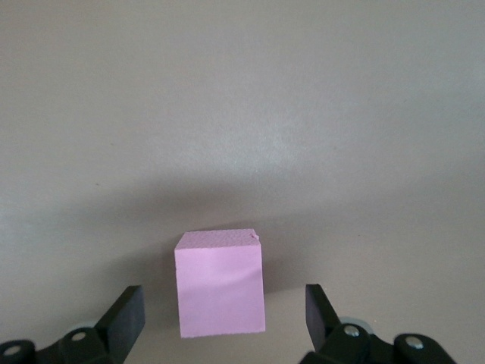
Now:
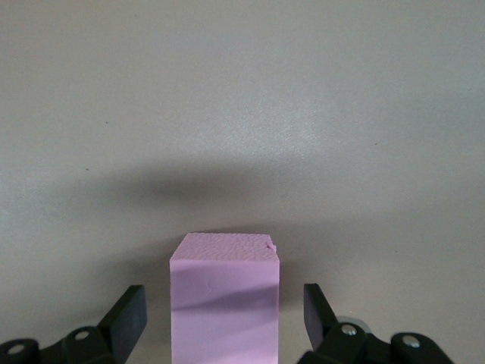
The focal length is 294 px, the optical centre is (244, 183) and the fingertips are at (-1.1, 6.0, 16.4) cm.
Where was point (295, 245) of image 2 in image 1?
[275, 235]
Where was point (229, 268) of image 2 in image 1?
[223, 252]
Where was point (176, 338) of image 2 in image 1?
[184, 313]
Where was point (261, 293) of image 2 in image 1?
[248, 270]
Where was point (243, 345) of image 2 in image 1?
[237, 315]
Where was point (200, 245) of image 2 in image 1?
[197, 239]
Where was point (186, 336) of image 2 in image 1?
[191, 310]
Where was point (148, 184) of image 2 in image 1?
[148, 194]
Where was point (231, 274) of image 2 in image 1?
[224, 257]
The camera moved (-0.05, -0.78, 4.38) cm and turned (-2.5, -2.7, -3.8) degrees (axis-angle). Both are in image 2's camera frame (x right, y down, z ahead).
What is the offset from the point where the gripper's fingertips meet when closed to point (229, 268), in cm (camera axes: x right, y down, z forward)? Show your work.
Match in image 1: (223, 252)
Lens distortion: small
Corrected for the turn = (223, 252) rotated by (2.5, 2.7, 3.8) degrees = (233, 237)
Disparity in y = 237 - 268 = -31 px
Pixels from centre = 237 - 183 = 54 px
Depth = (focal length * move down - pixels from centre * move ahead) / disparity = (294 * (-0.78) - 54 * 4.38) / (-31) = (-229.32 - 236.52) / (-31) = -465.84 / (-31) = 15.0 cm
Right of the camera = (x - centre x) * depth / focal length = (229 - 244) * 15.0 / 294 = -0.8 cm
Down from the camera = (y - centre y) * depth / focal length = (268 - 183) * 15.0 / 294 = 4.3 cm
From the fingertips = (right, down, depth) - fingertips = (-0.8, 4.3, 15.0) - (-1.1, 6.0, 16.4) = (0.3, -1.7, -1.4) cm
Would closing now pinch that exact spot? maybe
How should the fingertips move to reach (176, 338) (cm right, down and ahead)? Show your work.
Match in image 1: (184, 313)
Lens distortion: small
Corrected for the turn = (184, 313) rotated by (2.5, 2.7, 3.8) degrees = (191, 293)
Disparity in y = 293 - 338 = -45 px
Pixels from centre = 293 - 183 = 110 px
Depth = (focal length * move down - pixels from centre * move ahead) / disparity = (294 * (-0.78) - 110 * 4.38) / (-45) = (-229.32 - 481.8) / (-45) = -711.12 / (-45) = 15.8 cm
Right of the camera = (x - centre x) * depth / focal length = (176 - 244) * 15.8 / 294 = -3.7 cm
Down from the camera = (y - centre y) * depth / focal length = (338 - 183) * 15.8 / 294 = 8.3 cm
From the fingertips = (right, down, depth) - fingertips = (-3.7, 8.3, 15.8) - (-1.1, 6.0, 16.4) = (-2.6, 2.3, -0.6) cm
Would closing now pinch that exact spot? no
